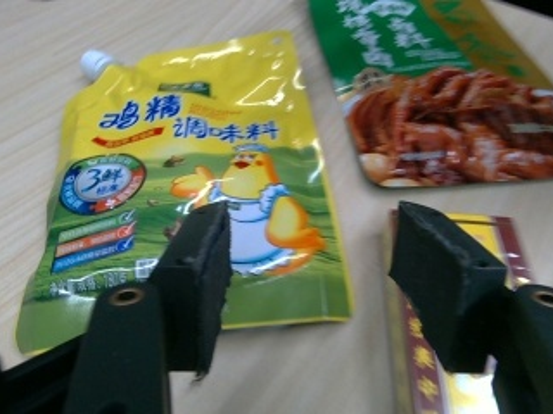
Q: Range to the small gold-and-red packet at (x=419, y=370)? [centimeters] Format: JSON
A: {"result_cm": 13.5}
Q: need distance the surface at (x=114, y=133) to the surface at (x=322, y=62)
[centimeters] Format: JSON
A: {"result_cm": 15.8}
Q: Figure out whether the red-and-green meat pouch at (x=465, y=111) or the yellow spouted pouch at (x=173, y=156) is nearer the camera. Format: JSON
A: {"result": "yellow spouted pouch"}
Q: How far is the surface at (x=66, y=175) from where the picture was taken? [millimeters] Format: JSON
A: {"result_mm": 188}
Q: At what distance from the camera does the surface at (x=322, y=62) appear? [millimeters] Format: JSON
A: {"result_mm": 280}
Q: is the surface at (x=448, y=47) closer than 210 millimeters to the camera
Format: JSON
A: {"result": false}
